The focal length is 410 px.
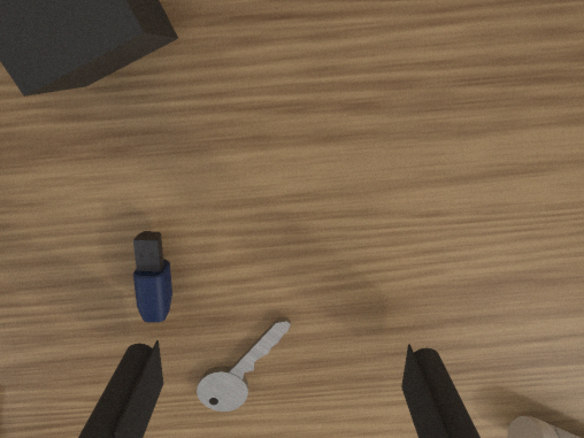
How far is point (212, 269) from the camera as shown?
15.1 cm

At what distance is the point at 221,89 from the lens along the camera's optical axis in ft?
0.421

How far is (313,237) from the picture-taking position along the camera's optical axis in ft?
0.483

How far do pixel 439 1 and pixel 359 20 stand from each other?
2.4cm

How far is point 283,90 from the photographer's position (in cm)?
12.9

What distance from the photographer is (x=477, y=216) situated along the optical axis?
14.5 cm

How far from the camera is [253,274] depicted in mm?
152

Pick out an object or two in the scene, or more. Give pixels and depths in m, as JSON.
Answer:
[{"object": "cube", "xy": [58, 10], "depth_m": 0.090}, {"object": "key", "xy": [232, 377], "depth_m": 0.165}, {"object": "plug", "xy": [152, 277], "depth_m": 0.137}]

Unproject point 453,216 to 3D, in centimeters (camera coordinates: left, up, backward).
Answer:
(-5.7, 0.1, -14.5)

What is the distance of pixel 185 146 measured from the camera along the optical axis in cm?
13.5

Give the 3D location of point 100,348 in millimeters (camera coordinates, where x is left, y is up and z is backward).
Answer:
(76, -52, -163)

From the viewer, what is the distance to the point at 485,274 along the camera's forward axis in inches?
6.06
